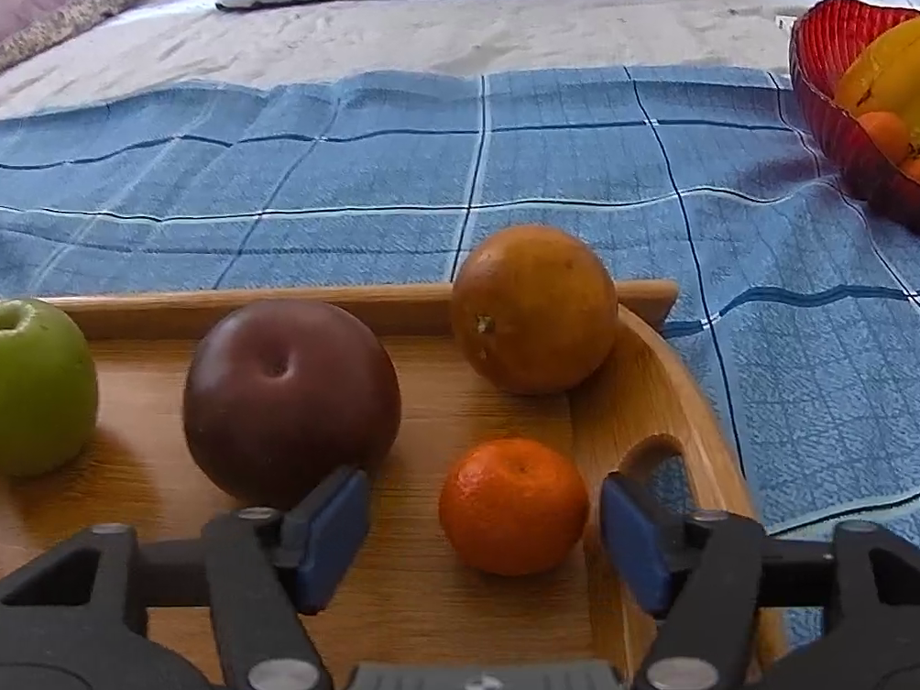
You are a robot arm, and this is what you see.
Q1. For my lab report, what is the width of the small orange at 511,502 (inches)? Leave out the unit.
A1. 1.4

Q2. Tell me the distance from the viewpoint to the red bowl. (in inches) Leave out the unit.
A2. 15.1

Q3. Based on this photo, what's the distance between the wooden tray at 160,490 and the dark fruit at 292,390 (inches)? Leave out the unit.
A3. 2.7

